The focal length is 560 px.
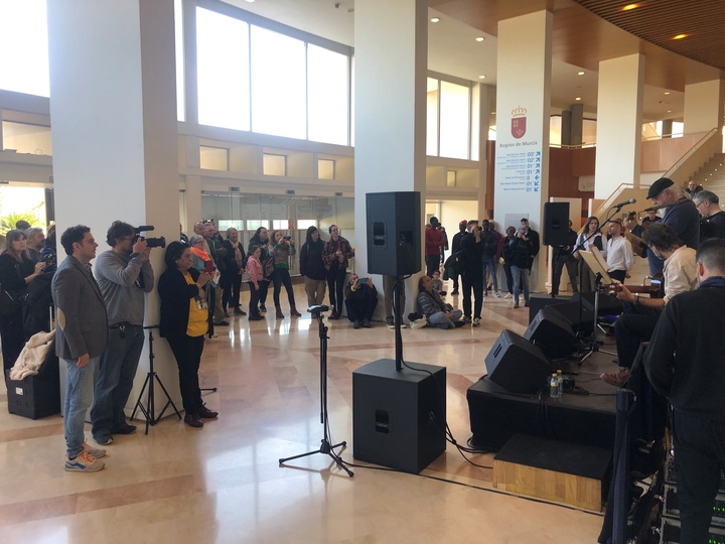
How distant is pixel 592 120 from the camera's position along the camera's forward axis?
1011 inches

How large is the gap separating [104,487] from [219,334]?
442cm

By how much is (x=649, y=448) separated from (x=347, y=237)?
13.3m

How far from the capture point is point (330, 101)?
1480cm

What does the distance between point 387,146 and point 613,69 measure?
869 cm

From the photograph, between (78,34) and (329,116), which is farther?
(329,116)

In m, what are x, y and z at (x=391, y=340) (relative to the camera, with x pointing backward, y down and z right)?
(-7.51, 0.91, 0.38)

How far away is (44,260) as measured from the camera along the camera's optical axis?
227 inches

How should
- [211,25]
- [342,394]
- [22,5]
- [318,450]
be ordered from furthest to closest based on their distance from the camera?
[211,25] → [22,5] → [342,394] → [318,450]

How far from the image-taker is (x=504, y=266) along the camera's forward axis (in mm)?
10625

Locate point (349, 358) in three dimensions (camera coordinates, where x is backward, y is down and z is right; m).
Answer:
(-6.54, 1.00, -0.15)

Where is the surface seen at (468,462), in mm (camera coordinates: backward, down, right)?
(-3885, 1315, 732)

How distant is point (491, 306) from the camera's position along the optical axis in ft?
33.8

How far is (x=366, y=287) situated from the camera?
28.0ft

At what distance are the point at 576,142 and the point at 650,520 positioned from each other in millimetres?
22540

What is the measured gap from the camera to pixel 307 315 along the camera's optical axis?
30.9ft

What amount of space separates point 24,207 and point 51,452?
6946 mm

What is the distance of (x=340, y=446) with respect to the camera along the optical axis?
13.6ft

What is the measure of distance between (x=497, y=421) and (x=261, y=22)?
11.5m

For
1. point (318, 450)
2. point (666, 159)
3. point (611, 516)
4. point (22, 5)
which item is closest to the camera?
point (611, 516)

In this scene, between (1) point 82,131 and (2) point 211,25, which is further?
(2) point 211,25

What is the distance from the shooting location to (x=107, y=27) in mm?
4484

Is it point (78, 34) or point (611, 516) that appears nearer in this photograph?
point (611, 516)
